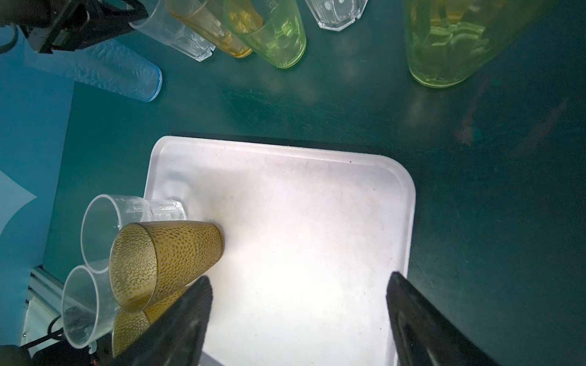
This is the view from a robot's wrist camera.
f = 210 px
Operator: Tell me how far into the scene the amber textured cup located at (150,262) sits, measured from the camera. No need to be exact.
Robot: Approx. 19 cm.
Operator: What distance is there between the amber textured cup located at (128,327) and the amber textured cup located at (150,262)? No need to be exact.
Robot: Approx. 10 cm.
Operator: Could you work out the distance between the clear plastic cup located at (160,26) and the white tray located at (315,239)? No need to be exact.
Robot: Approx. 31 cm.
